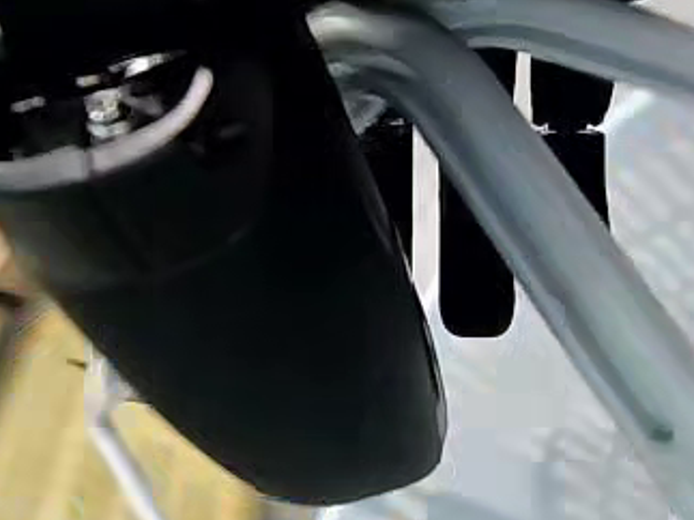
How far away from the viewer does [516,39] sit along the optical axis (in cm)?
7.0

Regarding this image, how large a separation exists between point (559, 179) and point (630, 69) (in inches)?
0.81

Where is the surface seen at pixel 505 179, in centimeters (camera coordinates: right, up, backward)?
(1.7, 0.9, -6.8)

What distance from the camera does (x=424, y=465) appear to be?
88 mm

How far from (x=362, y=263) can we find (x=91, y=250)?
0.87 inches

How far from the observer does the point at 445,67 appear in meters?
0.07

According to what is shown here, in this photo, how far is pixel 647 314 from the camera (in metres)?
0.07

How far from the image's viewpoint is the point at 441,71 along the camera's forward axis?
0.07 m

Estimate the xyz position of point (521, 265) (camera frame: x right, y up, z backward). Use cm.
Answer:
(1.9, -0.1, -7.0)

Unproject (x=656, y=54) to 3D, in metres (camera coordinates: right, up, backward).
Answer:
(0.039, 0.026, -0.076)

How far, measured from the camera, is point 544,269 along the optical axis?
0.226 ft

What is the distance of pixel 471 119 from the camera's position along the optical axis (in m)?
0.07

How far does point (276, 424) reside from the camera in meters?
0.07

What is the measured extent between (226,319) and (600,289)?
40 mm

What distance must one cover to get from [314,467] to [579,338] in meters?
0.03

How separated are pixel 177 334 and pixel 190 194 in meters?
0.01

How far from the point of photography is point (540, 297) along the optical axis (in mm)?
70
